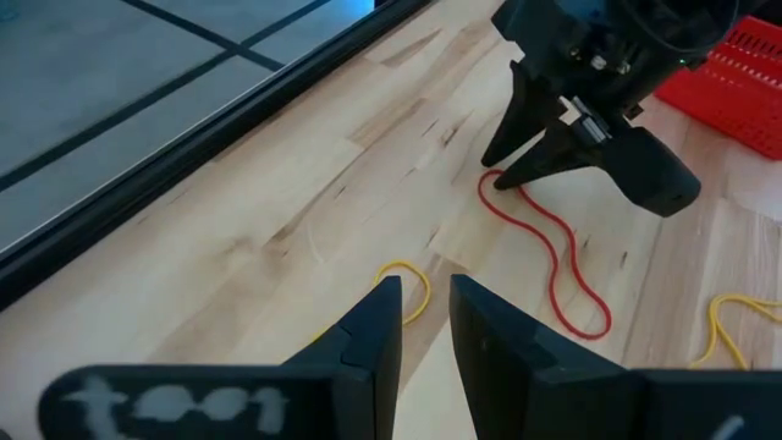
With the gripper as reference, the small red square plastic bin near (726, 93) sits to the right.
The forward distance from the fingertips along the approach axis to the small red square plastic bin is 26.8 centimeters.
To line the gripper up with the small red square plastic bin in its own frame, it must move 4.6 centimeters up.
